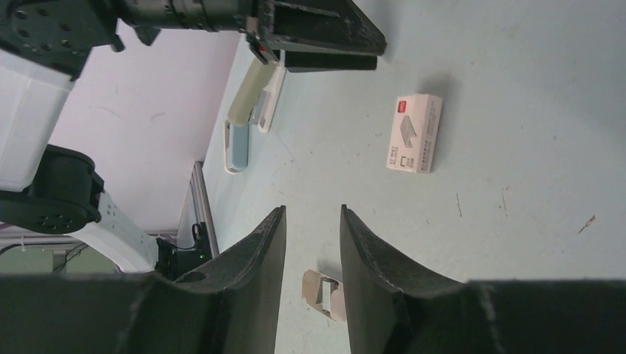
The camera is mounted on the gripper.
Aligning the TCP with the small box located at (418, 107) requires a shift to the right.
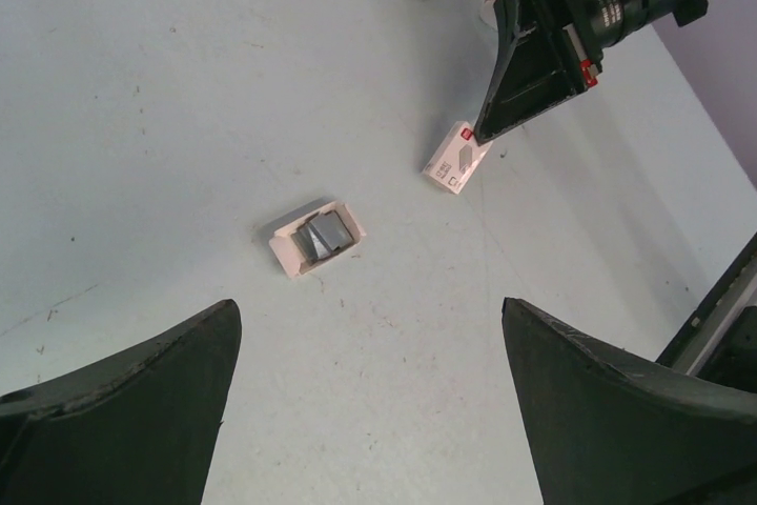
Aligning the TCP with the small box located at (457, 157) requires a shift to the right.
